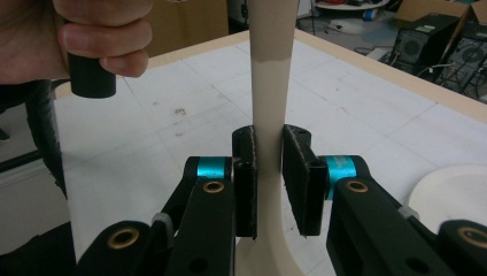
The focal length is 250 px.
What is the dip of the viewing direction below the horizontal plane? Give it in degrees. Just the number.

42

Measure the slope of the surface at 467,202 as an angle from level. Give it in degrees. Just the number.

1

